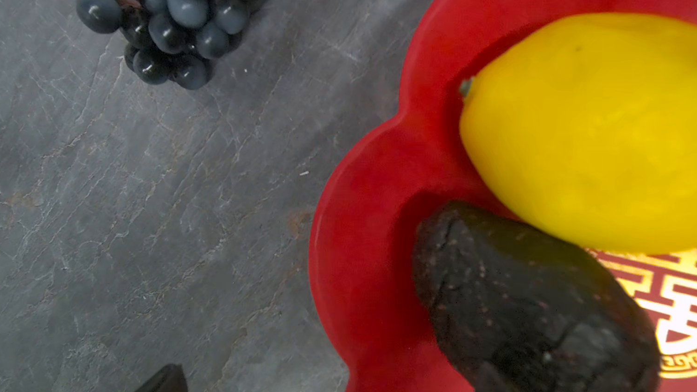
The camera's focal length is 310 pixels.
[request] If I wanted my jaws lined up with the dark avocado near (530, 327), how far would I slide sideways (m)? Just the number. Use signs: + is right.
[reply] +0.056
